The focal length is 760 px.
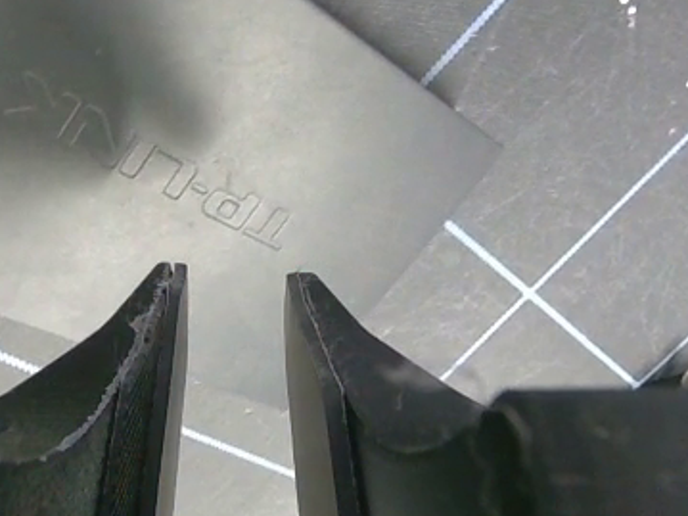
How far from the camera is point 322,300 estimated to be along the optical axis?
0.123m

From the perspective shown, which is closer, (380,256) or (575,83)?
(380,256)

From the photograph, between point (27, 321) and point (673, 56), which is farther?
point (673, 56)

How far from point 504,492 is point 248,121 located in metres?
0.139

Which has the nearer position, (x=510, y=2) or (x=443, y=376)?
(x=510, y=2)

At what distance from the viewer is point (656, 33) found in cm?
24.2

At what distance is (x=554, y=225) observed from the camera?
27.2 centimetres

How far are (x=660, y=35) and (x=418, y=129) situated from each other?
10.3 centimetres

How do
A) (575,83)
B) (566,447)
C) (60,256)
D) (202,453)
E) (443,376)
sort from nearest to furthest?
(566,447)
(60,256)
(575,83)
(202,453)
(443,376)

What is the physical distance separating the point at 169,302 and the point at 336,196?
0.073 m

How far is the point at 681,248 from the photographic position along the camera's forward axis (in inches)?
12.30

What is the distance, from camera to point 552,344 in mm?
311

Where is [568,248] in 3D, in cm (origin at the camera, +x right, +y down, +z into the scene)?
(8.0, -0.4, 28.2)

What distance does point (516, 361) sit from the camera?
30.7 centimetres

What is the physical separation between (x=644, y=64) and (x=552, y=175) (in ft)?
0.147

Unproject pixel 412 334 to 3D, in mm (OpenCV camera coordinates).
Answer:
(23, 26, 272)

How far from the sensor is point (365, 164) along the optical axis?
18.9cm

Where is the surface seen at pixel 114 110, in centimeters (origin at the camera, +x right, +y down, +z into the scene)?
(-4.8, -3.1, 15.2)

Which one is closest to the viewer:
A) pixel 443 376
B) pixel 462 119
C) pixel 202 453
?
pixel 462 119

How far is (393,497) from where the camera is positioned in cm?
5.0

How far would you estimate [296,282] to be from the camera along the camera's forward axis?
135 millimetres

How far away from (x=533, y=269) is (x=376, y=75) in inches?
5.06

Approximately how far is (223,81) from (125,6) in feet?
0.090
